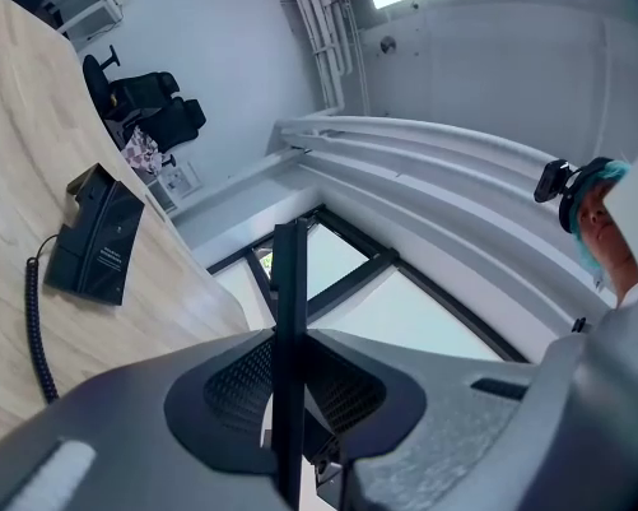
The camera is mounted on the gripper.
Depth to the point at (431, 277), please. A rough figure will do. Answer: 4 ft.
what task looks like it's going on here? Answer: it's not clear, but someone may be using or testing a gripper near a table with a black device on it.
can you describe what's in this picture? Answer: a tilted wide-angle view of a white room with a wooden surface, a black device on a coiled cord, dark office chairs, a window, and a person wearing headgear at the right edge, with grey gripper parts in the foreground.
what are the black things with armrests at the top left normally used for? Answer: sitting on
